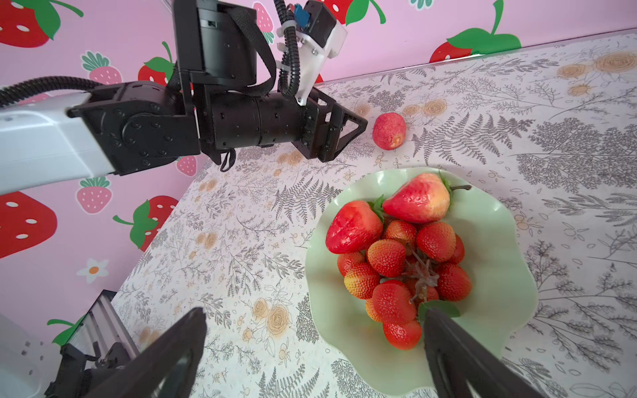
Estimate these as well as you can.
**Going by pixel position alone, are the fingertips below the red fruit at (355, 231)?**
yes

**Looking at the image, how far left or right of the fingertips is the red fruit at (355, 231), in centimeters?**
5.1cm to the right

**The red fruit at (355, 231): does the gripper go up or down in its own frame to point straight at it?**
down

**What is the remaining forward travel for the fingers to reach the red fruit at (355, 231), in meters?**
approximately 0.161m

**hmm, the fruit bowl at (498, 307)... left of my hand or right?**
right

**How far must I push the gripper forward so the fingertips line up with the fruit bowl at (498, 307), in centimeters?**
approximately 7.2cm

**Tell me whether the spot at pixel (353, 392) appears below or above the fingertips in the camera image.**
below

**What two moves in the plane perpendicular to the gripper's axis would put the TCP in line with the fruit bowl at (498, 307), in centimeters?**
16.7cm to the right, 8.8cm down

